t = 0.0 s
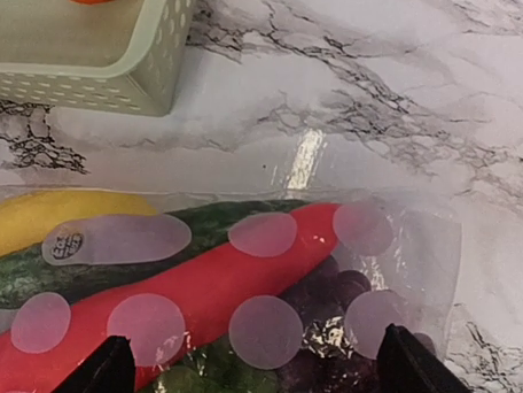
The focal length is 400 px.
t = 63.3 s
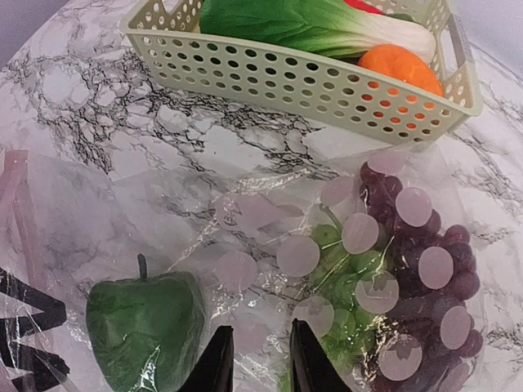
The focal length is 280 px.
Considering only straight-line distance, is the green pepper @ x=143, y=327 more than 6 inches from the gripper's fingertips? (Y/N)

N

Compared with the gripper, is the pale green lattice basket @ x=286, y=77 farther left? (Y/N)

N

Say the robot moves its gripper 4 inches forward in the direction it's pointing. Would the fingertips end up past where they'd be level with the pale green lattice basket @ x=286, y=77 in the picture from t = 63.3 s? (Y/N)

N

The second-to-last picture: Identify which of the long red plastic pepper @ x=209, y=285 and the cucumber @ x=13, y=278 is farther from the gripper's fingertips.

cucumber

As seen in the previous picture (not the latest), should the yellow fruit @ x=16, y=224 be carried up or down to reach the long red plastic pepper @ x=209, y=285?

down

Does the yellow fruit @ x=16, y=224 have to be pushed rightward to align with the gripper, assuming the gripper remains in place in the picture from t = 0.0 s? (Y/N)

Y

